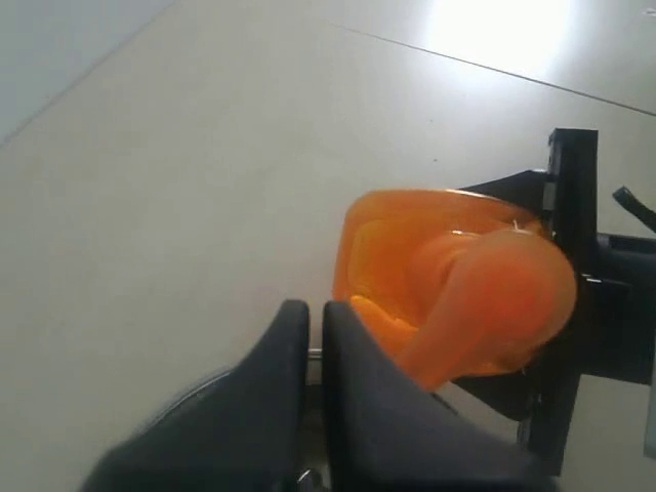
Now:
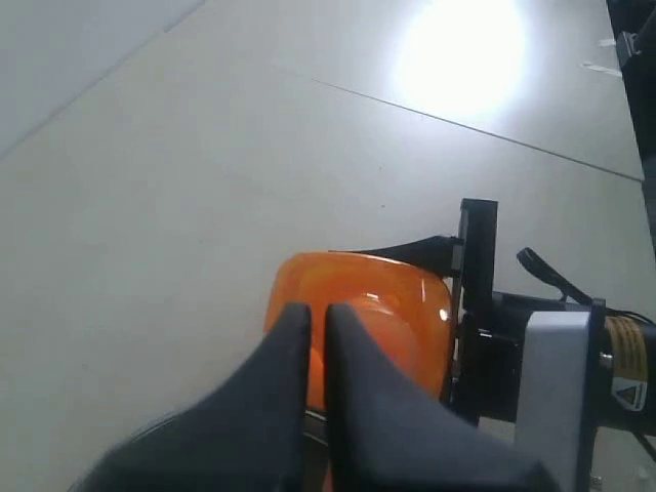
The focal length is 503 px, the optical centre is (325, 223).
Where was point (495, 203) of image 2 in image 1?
[595, 132]
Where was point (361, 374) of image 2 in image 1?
on the gripper
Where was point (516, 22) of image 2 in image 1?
out of view
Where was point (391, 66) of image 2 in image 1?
[438, 15]
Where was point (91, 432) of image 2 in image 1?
[143, 387]
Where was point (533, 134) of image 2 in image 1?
[596, 84]
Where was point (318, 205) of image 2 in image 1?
[366, 160]
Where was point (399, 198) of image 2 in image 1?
[452, 152]
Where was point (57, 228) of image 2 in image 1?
[100, 184]
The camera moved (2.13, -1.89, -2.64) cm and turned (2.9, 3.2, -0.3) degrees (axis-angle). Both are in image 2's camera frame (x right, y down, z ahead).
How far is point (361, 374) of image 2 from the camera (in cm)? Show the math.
Same point in image 1: it moves with the camera, so can't triangulate
Depth ~ 8.3 cm
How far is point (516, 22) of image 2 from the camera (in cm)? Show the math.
Same point in image 1: out of view, so can't triangulate
Depth ~ 95.7 cm
